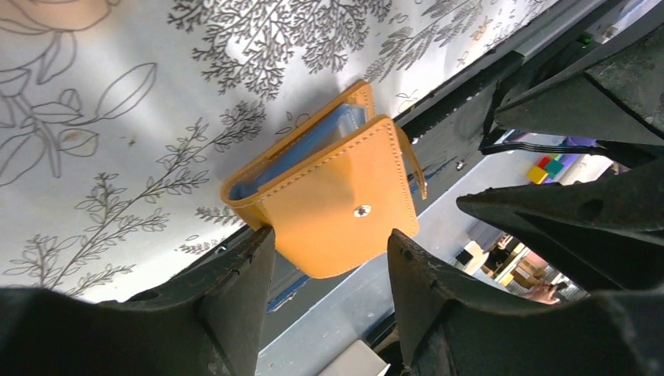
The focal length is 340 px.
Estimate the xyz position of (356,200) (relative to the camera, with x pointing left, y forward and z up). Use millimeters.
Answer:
(-11, 158, -4)

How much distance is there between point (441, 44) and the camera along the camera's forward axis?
0.578 feet

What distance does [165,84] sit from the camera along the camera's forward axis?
0.314 ft

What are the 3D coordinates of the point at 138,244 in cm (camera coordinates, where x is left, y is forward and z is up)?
(7.3, 12.5, -2.0)

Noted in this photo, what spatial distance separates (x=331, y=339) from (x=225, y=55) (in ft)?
1.302

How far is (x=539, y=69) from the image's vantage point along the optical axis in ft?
0.906

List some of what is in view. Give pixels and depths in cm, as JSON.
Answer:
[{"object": "card holder", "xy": [337, 197], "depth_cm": 15.0}]

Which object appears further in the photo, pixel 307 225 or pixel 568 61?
pixel 568 61

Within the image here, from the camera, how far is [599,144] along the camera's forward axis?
0.912 ft

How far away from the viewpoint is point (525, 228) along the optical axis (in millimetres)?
151

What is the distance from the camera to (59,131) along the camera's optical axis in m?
0.085

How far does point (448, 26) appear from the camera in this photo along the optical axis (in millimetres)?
170

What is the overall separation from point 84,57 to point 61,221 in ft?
0.168

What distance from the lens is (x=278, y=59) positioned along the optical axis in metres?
0.116

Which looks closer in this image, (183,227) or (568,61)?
(183,227)

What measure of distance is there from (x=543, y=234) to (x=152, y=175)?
16.2cm

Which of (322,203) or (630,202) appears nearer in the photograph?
(630,202)

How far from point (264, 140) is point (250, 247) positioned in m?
0.045
